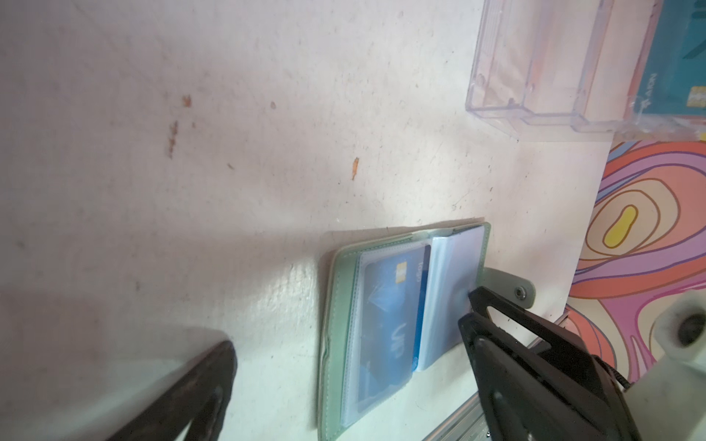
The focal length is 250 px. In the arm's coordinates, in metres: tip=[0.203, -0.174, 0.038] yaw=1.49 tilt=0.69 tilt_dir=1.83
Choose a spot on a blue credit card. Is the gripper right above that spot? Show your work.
Blue credit card: at (393, 274)
Where the gripper would land: (312, 316)
Error right in the image ≈ 0.052 m
Error up in the image ≈ 0.006 m
Image right, in the arm's axes = (cos(yaw), sin(yaw)) = (cos(1.49), sin(1.49)) = (0.081, 0.997)
Image up, in the arm's axes = (-sin(yaw), cos(yaw)) = (-0.997, 0.081)
Move = error right × image right + error up × image up = 0.052 × (0.081, 0.997) + 0.006 × (-0.997, 0.081) = (-0.002, 0.052) m
Goal = tip + move = (0.203, -0.174) + (-0.002, 0.052) = (0.201, -0.122) m
Distance to move = √((-0.002)² + 0.052²) = 0.052 m
Lined up (within 0.02 m)? 0.052 ≥ 0.02, so no
